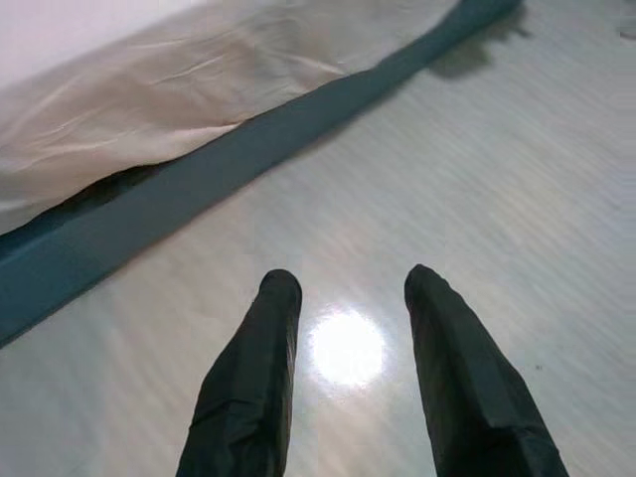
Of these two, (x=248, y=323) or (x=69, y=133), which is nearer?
(x=248, y=323)

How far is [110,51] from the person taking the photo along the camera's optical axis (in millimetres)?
463

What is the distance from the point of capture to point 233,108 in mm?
637

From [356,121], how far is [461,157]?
0.281 m

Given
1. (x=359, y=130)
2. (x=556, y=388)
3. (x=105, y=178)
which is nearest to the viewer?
(x=105, y=178)

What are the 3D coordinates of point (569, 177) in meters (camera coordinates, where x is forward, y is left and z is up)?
(1.045, -0.642, 0.159)

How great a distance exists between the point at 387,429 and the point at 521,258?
488mm

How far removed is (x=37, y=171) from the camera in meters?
0.480

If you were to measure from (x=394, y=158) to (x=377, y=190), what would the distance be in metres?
0.112

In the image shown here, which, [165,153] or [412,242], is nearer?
[165,153]

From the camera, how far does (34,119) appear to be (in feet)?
1.454

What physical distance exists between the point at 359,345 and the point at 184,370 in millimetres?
310

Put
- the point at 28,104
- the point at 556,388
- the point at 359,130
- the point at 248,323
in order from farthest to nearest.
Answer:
the point at 359,130 > the point at 556,388 > the point at 28,104 > the point at 248,323

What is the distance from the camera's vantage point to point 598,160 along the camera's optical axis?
1094 millimetres

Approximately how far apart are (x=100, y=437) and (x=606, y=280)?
104.6cm

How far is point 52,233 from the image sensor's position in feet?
1.868

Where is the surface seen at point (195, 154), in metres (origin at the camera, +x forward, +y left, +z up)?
(0.663, 0.209, 0.138)

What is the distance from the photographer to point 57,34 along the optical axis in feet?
1.463

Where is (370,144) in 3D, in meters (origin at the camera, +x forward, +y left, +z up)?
(0.999, -0.118, 0.232)

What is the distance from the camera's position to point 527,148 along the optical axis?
1.074m

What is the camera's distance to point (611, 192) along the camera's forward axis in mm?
1041

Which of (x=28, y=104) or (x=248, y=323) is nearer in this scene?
(x=248, y=323)

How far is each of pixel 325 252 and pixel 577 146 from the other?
2.627ft
